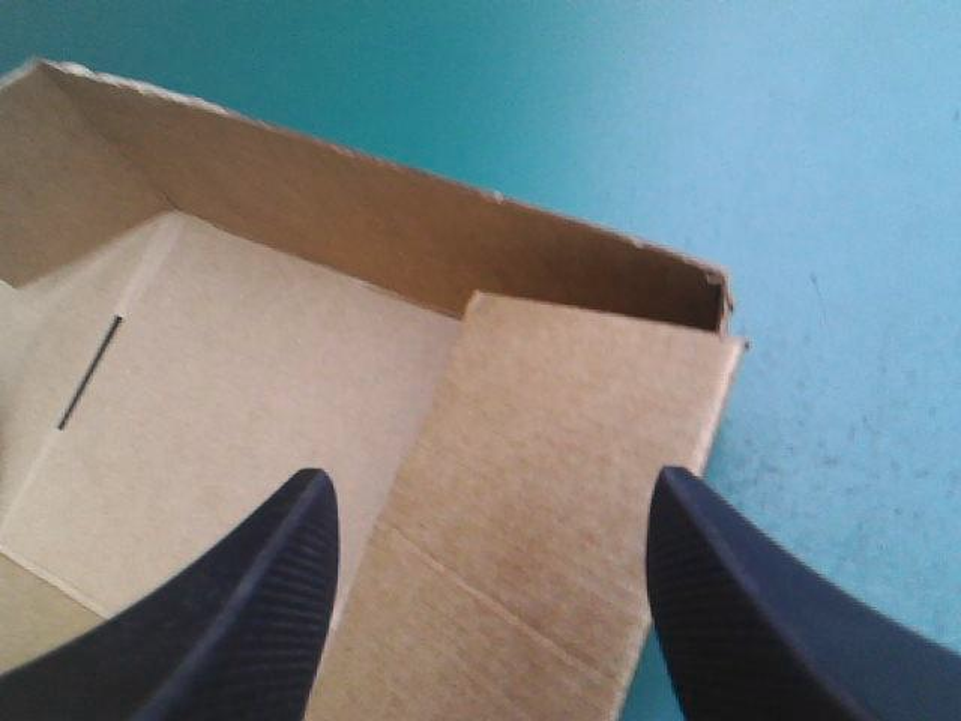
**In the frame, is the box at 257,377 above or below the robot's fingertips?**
above

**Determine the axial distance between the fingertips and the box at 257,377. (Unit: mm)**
207 millimetres

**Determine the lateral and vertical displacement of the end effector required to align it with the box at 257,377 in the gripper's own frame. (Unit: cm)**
left by 10 centimetres / down by 7 centimetres

